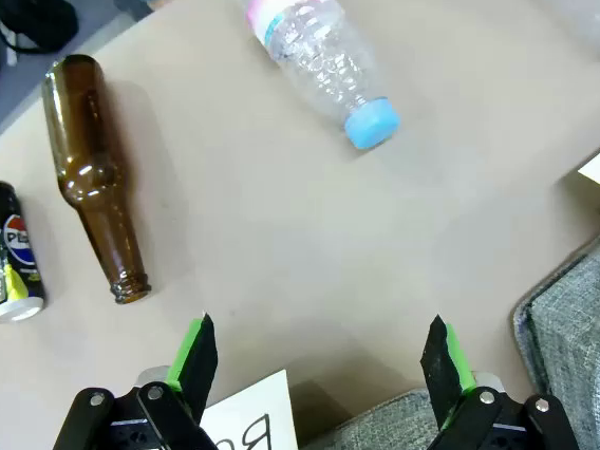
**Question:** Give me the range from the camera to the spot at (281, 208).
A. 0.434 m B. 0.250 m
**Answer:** B

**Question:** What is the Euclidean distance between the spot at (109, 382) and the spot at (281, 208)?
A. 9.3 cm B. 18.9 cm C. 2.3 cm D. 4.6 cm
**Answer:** B

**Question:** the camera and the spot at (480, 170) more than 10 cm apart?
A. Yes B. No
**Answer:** A

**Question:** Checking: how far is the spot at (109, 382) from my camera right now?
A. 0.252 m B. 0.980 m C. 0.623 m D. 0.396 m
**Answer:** A

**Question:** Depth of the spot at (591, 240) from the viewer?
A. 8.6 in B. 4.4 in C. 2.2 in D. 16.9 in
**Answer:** A

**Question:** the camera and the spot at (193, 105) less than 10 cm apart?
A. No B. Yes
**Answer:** A

